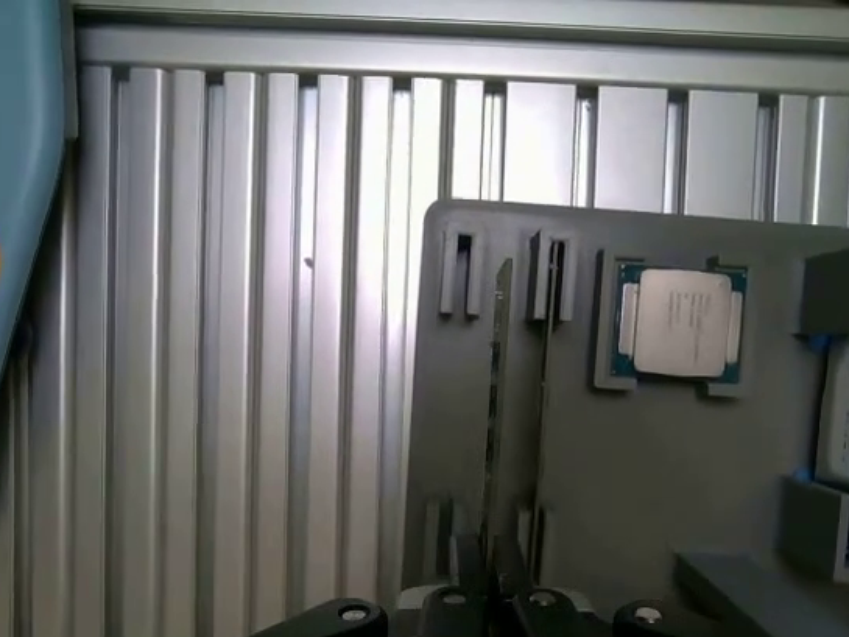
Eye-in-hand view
To grasp the square silver processor, the gripper must open about 4.9 centimetres.
From where the picture was taken, the square silver processor is about 24.5 centimetres away.
